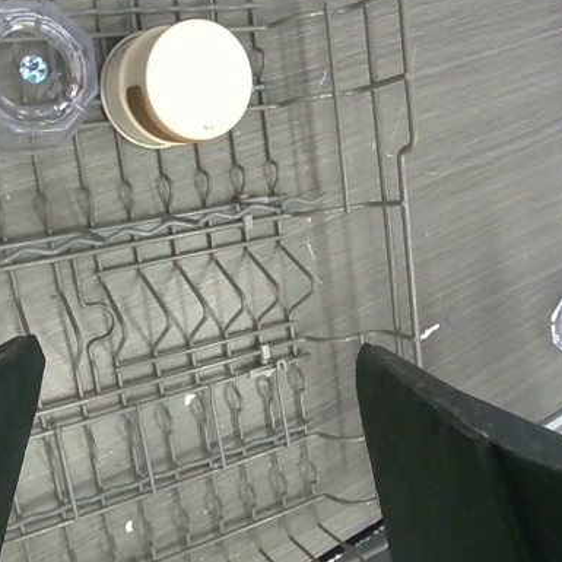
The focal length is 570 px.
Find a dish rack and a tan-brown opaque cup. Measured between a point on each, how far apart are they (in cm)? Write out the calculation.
Dish rack: at (197, 488), depth ~ 45.0 cm
Tan-brown opaque cup: at (174, 79), depth ~ 31.1 cm
Gap in the image plane ~ 27.3 cm
Depth gap = 45.0 - 31.1 = 13.9 cm
Distance = sqrt(gap in the image plane**2 + depth gap**2) = sqrt(27.3**2 + 13.9**2) = 30.6 cm
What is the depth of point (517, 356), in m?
0.574
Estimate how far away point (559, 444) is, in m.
0.082
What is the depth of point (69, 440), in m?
0.407
